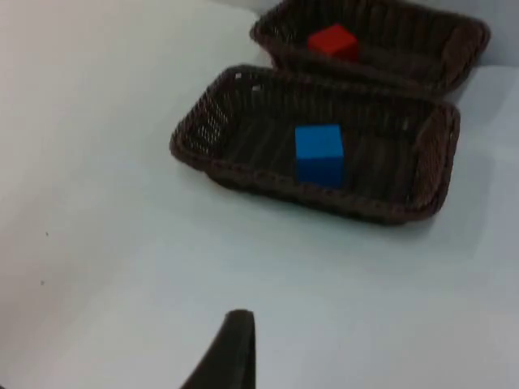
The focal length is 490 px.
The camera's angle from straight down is 44°.
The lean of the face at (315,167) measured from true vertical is 0°.
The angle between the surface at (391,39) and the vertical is 18°.
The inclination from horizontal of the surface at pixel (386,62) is 1°.
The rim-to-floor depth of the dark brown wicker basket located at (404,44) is 0.05 meters.
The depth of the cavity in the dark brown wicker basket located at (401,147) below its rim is 0.05 meters.
